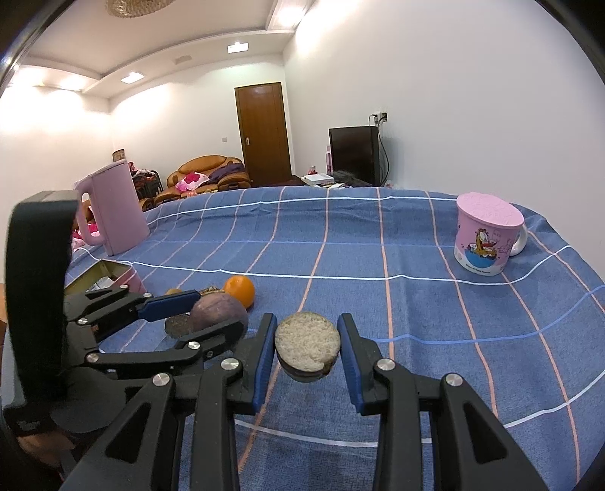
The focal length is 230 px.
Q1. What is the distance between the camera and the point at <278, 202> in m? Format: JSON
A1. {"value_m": 0.417}

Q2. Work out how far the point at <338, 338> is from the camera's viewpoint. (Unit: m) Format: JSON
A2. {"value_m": 0.110}

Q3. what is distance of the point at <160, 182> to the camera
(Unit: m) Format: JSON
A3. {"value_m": 3.565}

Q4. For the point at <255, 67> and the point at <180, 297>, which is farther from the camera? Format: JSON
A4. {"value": "point at <255, 67>"}

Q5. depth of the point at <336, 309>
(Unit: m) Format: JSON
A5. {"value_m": 0.228}

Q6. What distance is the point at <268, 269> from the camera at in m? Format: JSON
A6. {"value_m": 0.308}

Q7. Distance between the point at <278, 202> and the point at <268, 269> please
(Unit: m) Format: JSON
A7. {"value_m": 0.161}

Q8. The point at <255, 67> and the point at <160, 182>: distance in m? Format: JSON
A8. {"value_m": 2.842}

